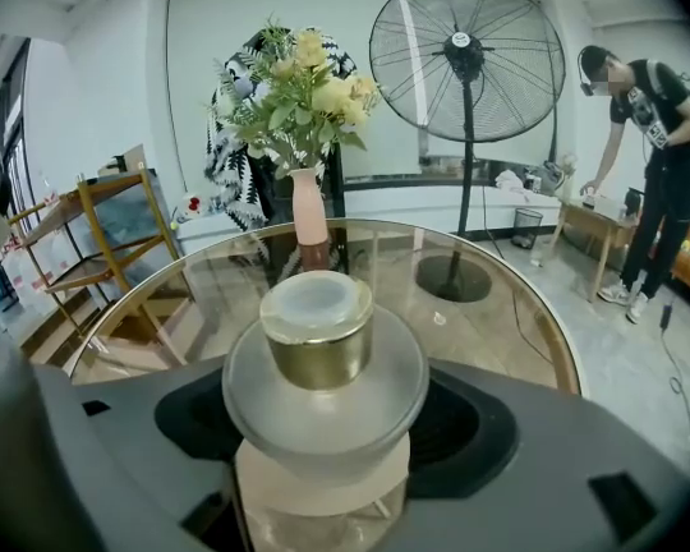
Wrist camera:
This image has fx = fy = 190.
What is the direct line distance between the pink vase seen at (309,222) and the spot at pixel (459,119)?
Roughly 83.4 cm
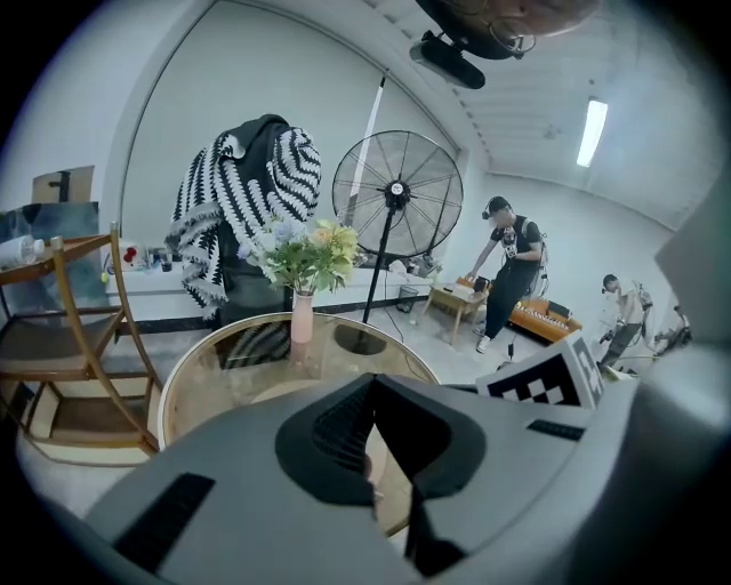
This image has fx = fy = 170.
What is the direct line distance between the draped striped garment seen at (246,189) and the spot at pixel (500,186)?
Roughly 385.8 cm
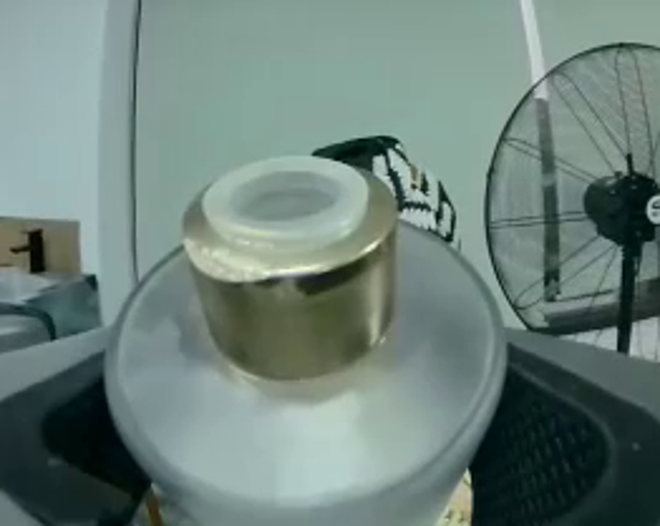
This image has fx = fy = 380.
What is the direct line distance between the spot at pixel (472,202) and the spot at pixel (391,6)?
Roughly 84.7 cm
